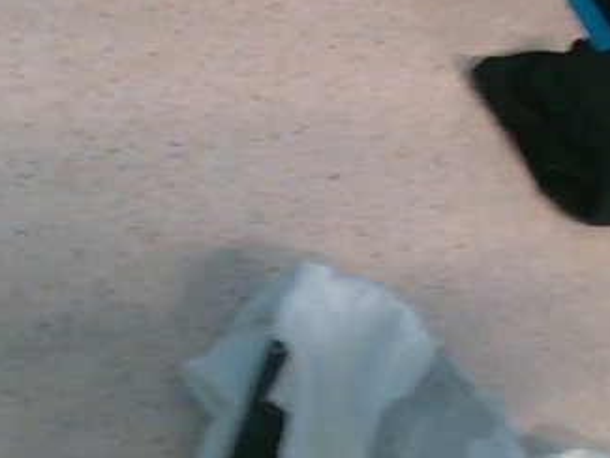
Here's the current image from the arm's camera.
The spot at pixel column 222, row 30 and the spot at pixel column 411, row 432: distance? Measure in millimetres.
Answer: approx. 310 millimetres
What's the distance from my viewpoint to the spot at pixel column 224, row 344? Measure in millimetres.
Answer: approx. 344 millimetres
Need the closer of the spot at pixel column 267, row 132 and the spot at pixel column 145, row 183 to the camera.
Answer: the spot at pixel column 145, row 183
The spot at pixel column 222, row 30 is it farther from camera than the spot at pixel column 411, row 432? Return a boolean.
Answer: true
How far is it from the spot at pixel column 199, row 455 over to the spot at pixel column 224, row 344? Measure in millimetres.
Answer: approx. 52 millimetres
